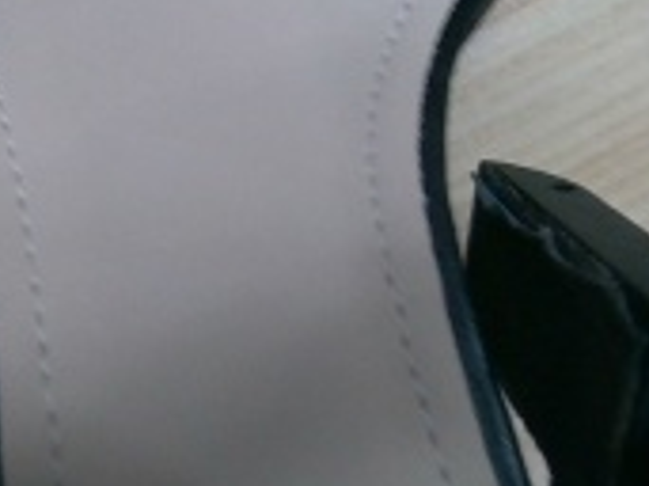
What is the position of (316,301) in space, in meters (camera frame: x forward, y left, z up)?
(0.084, 0.001, -0.006)

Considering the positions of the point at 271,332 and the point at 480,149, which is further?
the point at 480,149

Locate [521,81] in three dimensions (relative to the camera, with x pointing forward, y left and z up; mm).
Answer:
(124, -27, 23)

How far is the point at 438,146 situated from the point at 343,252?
0.056 feet

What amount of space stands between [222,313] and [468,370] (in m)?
0.024

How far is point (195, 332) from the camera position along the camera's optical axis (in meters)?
0.082

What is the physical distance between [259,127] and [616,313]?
0.040 meters

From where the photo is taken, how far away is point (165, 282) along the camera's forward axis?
3.27 inches

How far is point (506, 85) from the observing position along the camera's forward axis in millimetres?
123

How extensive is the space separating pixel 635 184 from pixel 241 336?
0.072 metres

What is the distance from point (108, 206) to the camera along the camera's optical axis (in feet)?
0.279

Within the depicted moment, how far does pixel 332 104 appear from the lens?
93 millimetres

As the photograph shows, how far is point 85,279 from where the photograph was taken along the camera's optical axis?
82mm

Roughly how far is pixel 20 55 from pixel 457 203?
6.2 cm

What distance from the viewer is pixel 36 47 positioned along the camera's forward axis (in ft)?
0.290

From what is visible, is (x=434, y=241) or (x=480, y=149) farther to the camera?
(x=480, y=149)

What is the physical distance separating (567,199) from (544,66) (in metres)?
0.036

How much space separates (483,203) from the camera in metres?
0.099

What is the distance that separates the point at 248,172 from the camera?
0.088m

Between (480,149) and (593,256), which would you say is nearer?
(593,256)

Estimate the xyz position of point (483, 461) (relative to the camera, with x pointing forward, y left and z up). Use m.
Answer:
(0.081, -0.014, -0.020)
